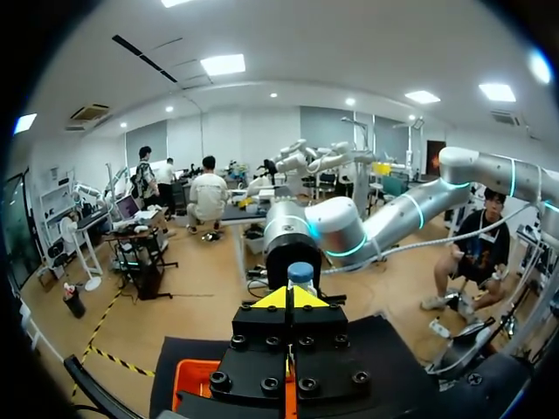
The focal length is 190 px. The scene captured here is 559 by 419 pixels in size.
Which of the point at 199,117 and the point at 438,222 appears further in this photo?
the point at 199,117

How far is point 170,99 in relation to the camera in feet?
8.09

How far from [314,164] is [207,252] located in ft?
5.99

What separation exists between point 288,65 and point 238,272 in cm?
300.9

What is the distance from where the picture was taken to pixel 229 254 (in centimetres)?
228.6

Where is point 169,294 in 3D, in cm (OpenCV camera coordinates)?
(-118.0, 75.5, 145.8)

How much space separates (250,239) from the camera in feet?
7.16

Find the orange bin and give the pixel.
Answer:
(188, 379)

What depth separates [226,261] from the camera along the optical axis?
2.13 metres

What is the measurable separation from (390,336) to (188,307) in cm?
163.5

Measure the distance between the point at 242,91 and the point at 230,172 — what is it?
174.3cm

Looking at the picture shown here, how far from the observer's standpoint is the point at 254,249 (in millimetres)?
2241

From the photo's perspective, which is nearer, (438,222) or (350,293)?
(350,293)

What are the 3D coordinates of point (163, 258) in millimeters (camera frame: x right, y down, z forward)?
(-1723, 554, 2102)

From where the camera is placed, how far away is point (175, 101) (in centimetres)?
265.4

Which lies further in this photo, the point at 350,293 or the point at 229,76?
the point at 229,76

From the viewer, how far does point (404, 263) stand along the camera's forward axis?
76.26 inches

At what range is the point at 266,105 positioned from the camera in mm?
4147
